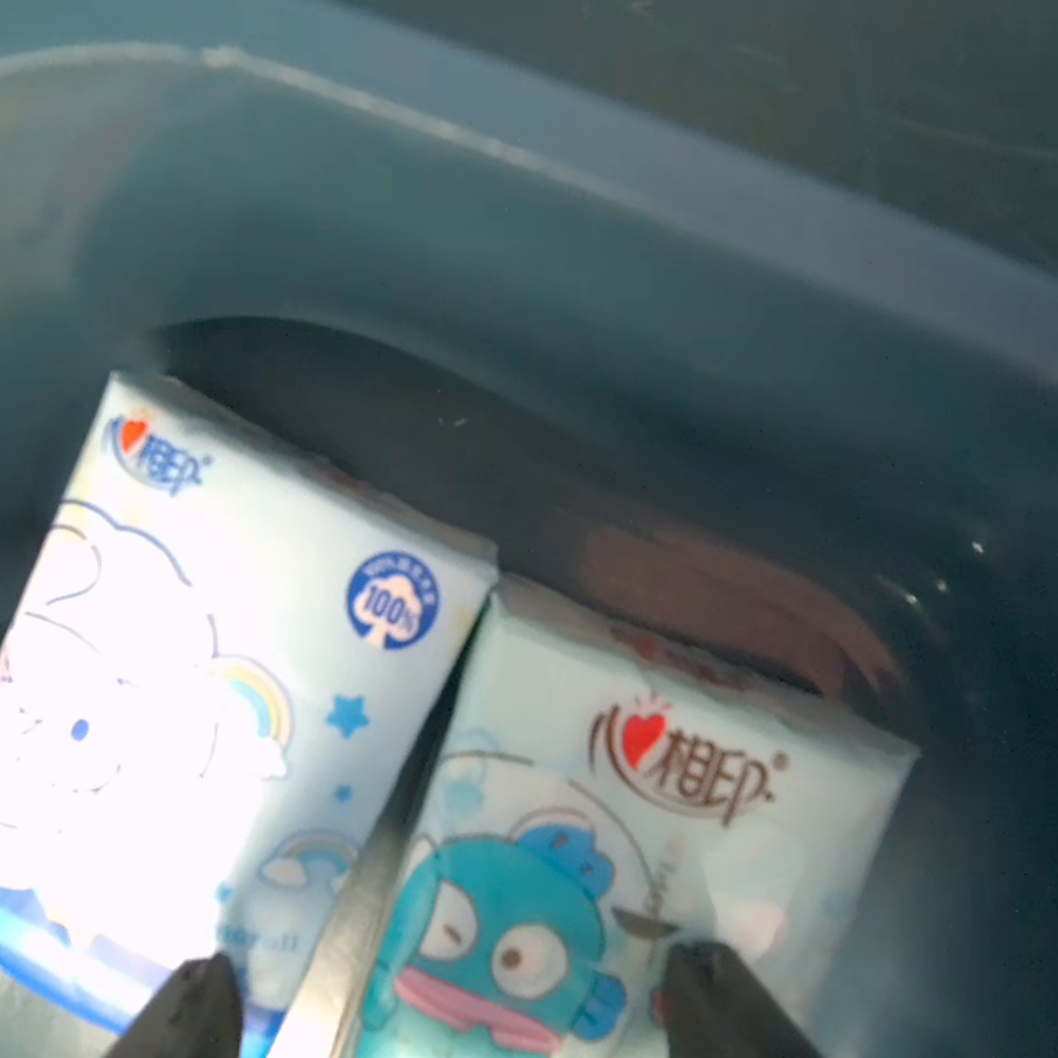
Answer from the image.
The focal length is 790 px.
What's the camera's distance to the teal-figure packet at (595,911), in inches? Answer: 3.3 inches
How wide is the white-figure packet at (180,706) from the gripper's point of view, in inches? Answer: 1.8 inches
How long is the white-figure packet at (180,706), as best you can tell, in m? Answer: 0.066 metres
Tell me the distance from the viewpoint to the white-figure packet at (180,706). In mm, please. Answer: 87 millimetres
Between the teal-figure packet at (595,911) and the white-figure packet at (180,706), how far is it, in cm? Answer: 5.0 centimetres
